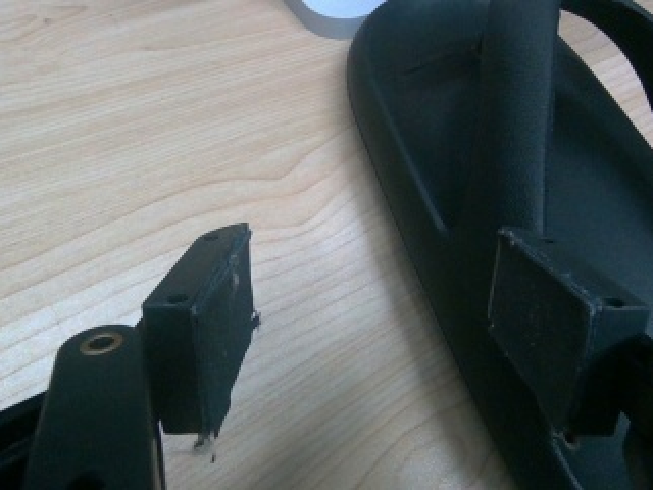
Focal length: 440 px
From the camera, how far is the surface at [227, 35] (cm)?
Roughly 23.8 centimetres.
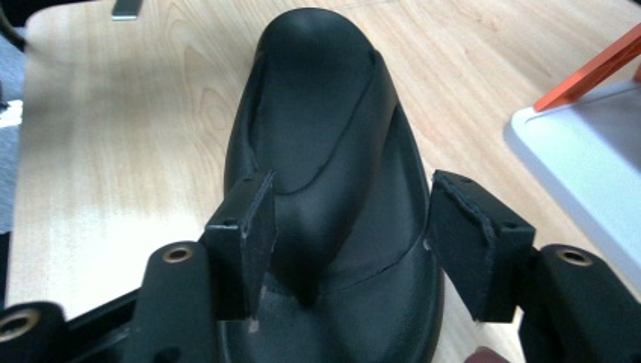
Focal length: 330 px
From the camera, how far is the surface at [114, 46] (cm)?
Roughly 26.2 centimetres.
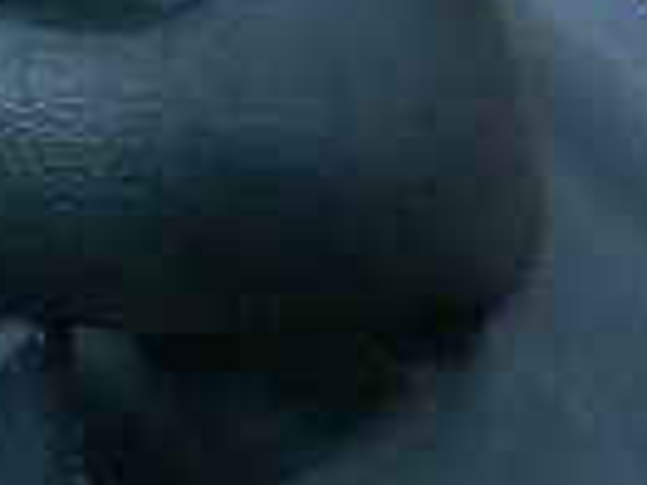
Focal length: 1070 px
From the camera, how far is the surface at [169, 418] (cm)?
Roughly 10.3 centimetres.
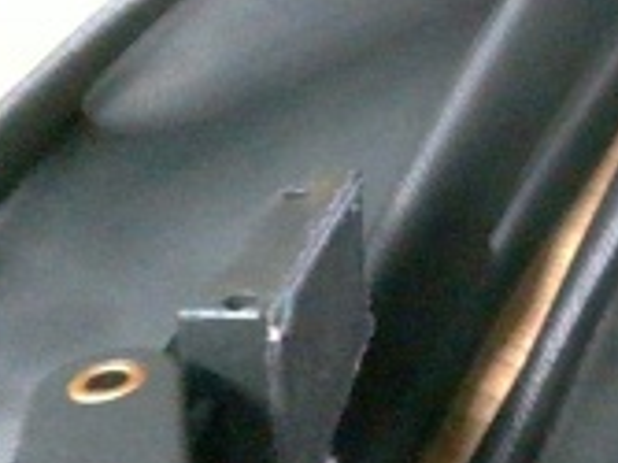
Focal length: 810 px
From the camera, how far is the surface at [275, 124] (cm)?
Roughly 18.4 centimetres.
